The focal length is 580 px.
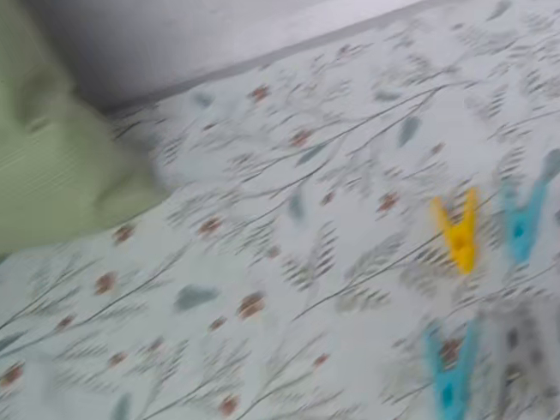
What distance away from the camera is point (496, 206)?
1.157 feet

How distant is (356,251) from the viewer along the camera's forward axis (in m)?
0.391

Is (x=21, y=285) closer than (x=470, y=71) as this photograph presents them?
No

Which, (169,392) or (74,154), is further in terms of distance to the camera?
(74,154)

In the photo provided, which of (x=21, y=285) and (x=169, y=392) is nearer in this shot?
(x=169, y=392)

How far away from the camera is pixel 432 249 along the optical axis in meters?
0.362

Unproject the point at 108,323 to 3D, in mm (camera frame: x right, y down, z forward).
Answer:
(-106, 71, 463)

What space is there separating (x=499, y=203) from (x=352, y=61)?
7.99 inches

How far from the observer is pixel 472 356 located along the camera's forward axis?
0.310 metres

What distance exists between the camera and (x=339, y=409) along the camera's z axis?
33.7cm

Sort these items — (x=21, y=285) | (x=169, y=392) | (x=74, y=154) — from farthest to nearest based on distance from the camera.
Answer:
(x=21, y=285) → (x=74, y=154) → (x=169, y=392)

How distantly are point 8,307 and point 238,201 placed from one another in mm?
182

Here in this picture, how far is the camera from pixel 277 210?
1.461ft

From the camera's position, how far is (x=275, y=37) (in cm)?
58.4

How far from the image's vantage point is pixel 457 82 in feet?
1.406

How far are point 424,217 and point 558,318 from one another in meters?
0.114

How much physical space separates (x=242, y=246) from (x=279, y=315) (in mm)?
67

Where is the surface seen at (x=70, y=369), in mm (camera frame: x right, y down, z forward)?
(-125, 97, 455)

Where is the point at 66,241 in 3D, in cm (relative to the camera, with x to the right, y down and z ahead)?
(-15.1, 2.1, 53.4)

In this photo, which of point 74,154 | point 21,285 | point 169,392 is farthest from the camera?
point 21,285

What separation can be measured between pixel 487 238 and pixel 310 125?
0.186m

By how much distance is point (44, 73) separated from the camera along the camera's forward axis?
1.564 ft

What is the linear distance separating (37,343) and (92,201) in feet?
0.316
